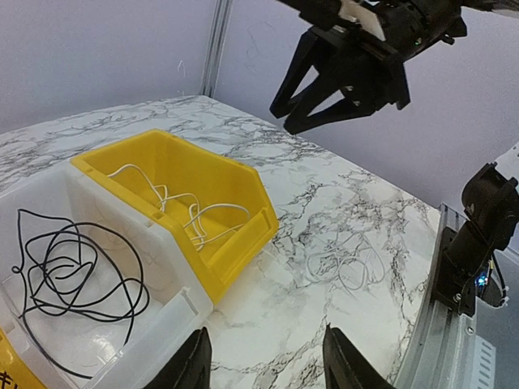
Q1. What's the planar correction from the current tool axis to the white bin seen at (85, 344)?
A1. Left 5.2 inches, then down 2.9 inches

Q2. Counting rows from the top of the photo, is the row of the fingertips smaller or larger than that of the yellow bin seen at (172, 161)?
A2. Larger

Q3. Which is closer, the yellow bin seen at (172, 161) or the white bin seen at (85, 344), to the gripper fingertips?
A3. The white bin

